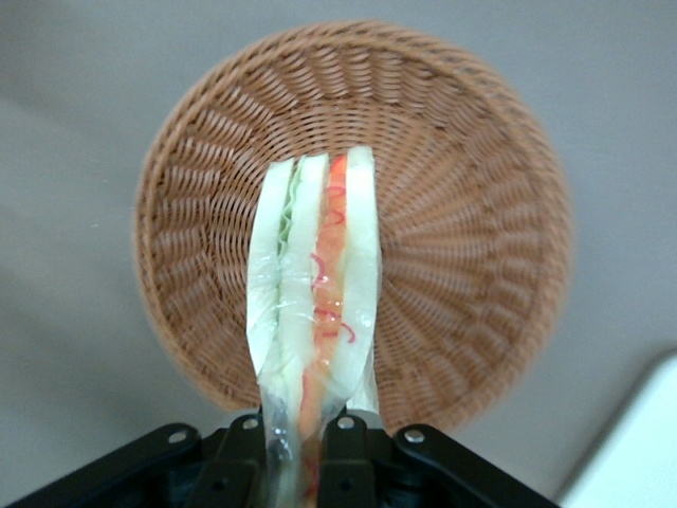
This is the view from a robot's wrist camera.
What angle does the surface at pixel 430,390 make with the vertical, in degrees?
33°

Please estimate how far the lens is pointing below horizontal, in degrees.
78°

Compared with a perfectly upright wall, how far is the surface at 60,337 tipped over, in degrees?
90°

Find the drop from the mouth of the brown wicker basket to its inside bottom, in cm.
4.4cm

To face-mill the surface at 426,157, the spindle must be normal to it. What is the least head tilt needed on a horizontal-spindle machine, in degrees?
85°

